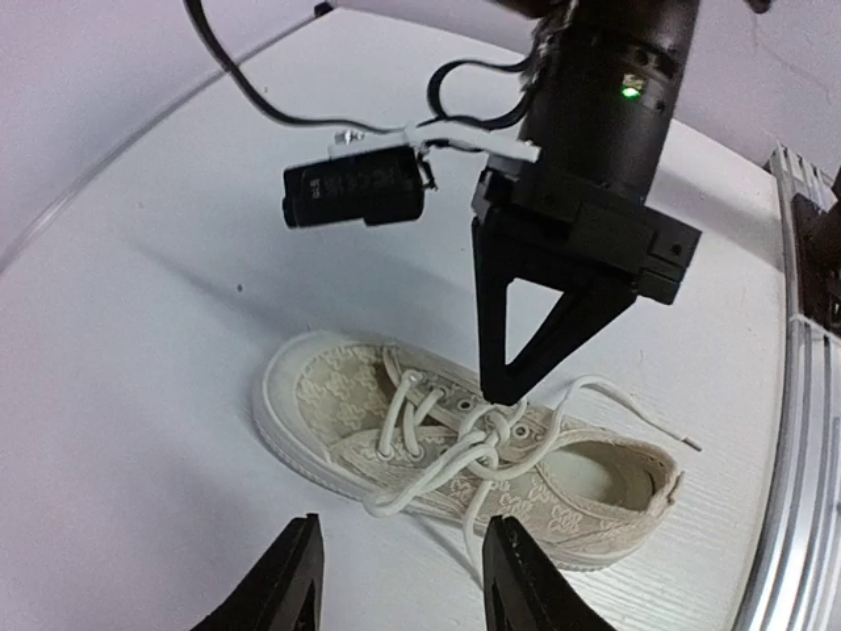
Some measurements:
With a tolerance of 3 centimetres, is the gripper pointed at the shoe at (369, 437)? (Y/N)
N

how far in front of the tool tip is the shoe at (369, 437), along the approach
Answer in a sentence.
In the pointing direction, the distance still to close between the jaws and the shoe at (369, 437) is 110 millimetres.

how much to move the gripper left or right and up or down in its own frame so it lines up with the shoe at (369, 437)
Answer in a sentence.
The alignment correction needed for the shoe at (369, 437) in the gripper frame is 21 millimetres left and 69 millimetres down.

